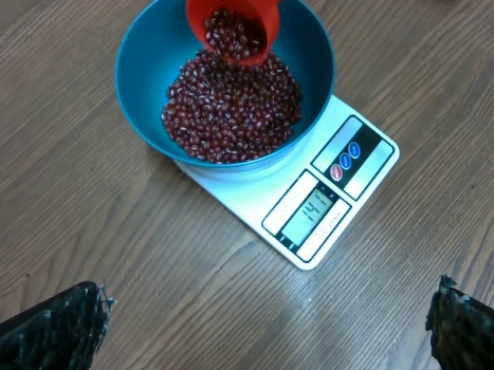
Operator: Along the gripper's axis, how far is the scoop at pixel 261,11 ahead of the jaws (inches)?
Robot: Roughly 6.6 inches
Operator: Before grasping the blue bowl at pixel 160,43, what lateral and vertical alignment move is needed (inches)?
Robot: Left by 3.8 inches, up by 1.9 inches
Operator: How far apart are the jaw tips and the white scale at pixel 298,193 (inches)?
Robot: Roughly 8.7 inches
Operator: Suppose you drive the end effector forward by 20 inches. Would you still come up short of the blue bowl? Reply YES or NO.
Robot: NO
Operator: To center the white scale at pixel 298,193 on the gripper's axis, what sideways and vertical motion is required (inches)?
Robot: Right by 1.0 inches, down by 3.0 inches
